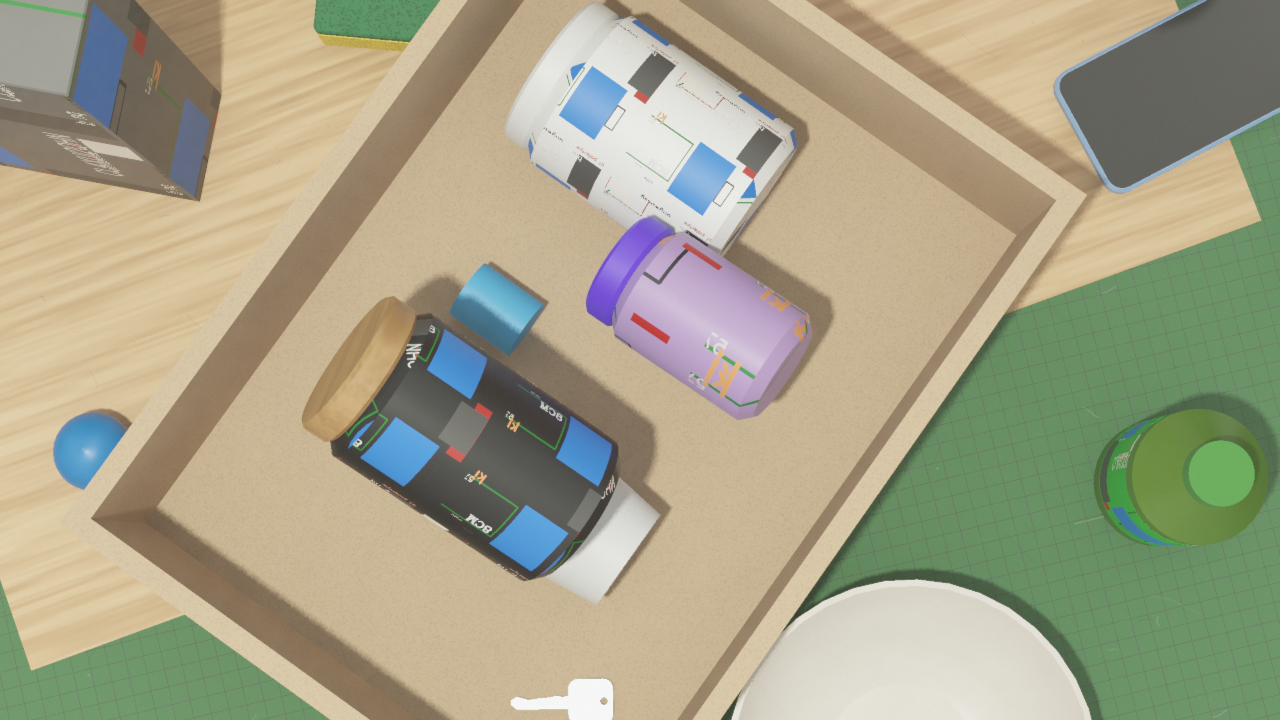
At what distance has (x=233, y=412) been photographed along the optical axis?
1.191 metres

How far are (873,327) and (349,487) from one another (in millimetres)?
281

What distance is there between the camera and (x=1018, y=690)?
116.1 cm

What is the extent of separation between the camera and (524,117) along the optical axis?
3.714 ft

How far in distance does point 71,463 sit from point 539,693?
10.28 inches

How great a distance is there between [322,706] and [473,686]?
0.432 ft

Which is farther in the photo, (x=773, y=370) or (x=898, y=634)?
(x=898, y=634)

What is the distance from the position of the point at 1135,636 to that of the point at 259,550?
44.9cm

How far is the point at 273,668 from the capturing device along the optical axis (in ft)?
3.489

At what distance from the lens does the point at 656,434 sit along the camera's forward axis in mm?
1189

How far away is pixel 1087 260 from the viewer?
3.934 feet

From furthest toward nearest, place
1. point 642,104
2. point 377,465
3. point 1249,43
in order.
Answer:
point 1249,43 > point 642,104 > point 377,465

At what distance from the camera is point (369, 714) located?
107.7 cm

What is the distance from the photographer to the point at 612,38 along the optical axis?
1124 millimetres

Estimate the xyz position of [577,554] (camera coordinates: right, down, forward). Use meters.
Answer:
(-0.030, 0.094, 1.118)

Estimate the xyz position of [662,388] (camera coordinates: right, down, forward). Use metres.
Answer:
(0.012, 0.015, 1.191)

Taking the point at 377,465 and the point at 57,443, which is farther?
the point at 57,443
